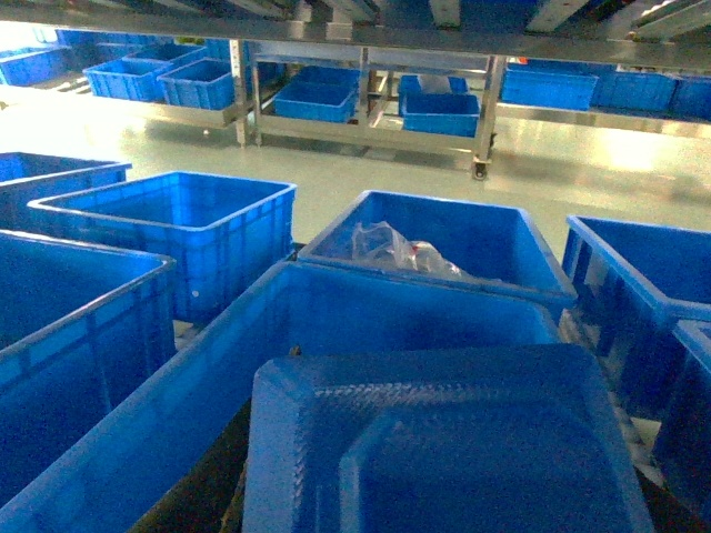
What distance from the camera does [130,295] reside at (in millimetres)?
472

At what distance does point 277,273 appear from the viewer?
0.53m

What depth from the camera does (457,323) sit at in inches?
21.49

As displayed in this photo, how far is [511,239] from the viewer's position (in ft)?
3.10

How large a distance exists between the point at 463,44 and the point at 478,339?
52.7 centimetres

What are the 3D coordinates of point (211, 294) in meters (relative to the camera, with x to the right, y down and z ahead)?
(-0.244, 0.028, 0.717)

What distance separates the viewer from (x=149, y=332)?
1.685ft

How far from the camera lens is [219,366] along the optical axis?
0.40 metres

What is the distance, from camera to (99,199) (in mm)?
843

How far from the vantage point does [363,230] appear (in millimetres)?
845

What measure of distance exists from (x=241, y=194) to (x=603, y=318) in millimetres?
796

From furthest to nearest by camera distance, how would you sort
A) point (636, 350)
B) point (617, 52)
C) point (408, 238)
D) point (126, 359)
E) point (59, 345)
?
point (408, 238) > point (617, 52) > point (636, 350) > point (126, 359) > point (59, 345)

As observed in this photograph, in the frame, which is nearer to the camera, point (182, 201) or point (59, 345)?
point (59, 345)

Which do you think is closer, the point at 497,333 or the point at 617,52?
the point at 497,333

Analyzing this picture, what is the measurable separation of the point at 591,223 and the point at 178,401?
2.867 ft

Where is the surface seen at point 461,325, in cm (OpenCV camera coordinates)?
(11.7, 5.9, 54.5)

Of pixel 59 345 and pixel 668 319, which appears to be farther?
pixel 668 319

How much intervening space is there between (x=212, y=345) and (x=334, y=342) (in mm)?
221

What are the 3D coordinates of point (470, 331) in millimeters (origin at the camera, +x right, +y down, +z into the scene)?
(128, 66, 544)

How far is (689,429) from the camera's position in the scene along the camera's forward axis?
460 millimetres

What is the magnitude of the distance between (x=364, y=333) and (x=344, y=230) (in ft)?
0.84

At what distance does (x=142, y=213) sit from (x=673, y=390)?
984 mm

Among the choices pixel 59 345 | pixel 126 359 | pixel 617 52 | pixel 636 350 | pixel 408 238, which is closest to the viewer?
pixel 59 345
